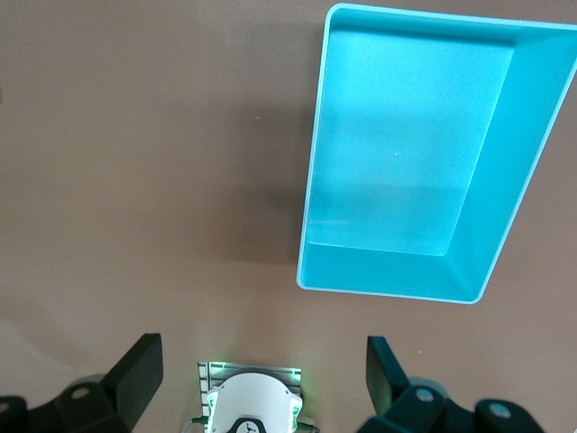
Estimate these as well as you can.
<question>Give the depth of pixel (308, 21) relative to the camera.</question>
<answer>40.5 cm</answer>
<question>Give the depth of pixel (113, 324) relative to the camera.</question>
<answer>62.4 cm</answer>
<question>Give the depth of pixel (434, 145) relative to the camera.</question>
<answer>46.2 cm</answer>
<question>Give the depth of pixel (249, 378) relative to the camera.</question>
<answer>64.4 cm</answer>
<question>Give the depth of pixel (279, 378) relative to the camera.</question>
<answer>67.2 cm</answer>
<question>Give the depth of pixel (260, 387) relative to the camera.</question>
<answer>63.5 cm</answer>
